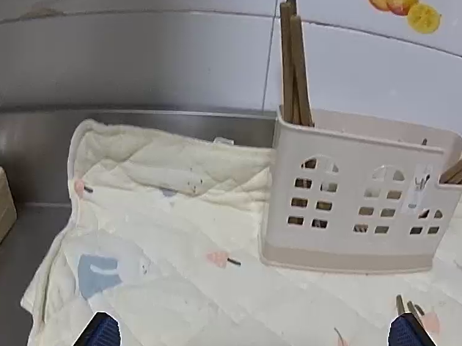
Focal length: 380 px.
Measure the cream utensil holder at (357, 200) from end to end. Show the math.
Real size ≈ 14.6 cm
Edge pixels: (353, 272), (375, 117)
Apparent size = sqrt((375 - 353)^2 + (272 - 117)^2) = 157 px
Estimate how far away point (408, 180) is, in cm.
29.5
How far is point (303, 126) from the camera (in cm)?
27.6
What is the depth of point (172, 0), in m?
0.32
